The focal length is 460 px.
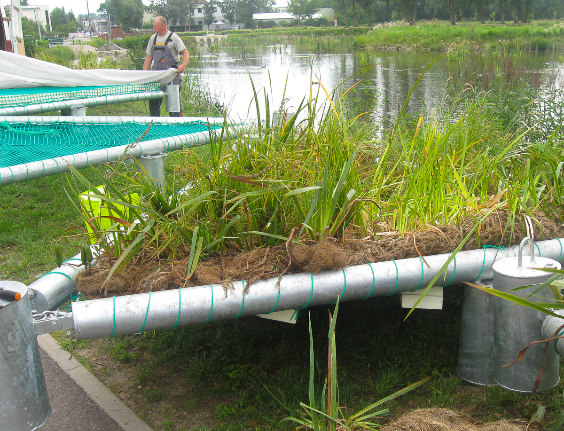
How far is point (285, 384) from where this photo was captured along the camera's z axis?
7.99 ft

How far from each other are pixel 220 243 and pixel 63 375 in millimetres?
1251

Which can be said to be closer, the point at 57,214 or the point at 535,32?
the point at 57,214

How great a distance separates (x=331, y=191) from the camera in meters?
2.34

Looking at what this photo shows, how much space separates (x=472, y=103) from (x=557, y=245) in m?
2.88

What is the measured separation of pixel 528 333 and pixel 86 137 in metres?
4.16

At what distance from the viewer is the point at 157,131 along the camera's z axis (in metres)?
4.64

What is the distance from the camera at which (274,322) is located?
309 centimetres

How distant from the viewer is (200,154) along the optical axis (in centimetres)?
636

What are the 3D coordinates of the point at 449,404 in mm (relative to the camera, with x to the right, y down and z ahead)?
(822, 932, 2264)

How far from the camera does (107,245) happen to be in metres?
2.41

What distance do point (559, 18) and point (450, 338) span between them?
69.1ft

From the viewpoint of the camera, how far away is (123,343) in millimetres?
2963

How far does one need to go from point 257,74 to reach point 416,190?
15.0 m

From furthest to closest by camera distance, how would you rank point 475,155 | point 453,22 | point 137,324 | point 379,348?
1. point 453,22
2. point 475,155
3. point 379,348
4. point 137,324

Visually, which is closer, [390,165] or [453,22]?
[390,165]

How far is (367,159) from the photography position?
3.55m

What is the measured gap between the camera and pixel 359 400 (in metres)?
2.32

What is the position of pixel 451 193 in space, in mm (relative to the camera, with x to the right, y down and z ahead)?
(1095, -142, 2967)

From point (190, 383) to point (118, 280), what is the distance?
0.79 meters

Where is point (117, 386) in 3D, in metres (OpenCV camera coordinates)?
(-0.92, 0.96, 2.59)

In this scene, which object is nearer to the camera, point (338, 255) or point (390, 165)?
point (338, 255)

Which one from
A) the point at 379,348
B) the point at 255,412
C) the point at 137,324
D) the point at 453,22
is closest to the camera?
the point at 137,324
